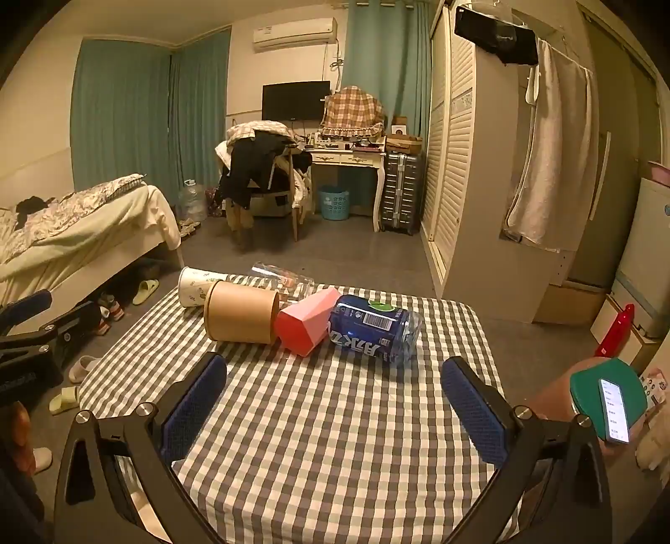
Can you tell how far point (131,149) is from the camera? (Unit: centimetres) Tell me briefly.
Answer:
The range from the camera to point (131,149) is 203.6 cm.
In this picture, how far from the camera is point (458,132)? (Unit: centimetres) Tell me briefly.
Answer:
In this image, the depth of point (458,132) is roughly 121.9 cm.
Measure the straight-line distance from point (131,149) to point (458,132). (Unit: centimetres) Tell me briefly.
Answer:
Measured in 3D, the distance from point (131,149) to point (458,132) is 331.1 cm.
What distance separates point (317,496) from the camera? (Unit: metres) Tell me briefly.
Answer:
The distance from the camera to point (317,496) is 0.172 m.
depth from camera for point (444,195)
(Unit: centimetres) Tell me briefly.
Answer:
Point (444,195) is at a depth of 156.2 cm.
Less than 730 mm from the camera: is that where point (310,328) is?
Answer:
yes
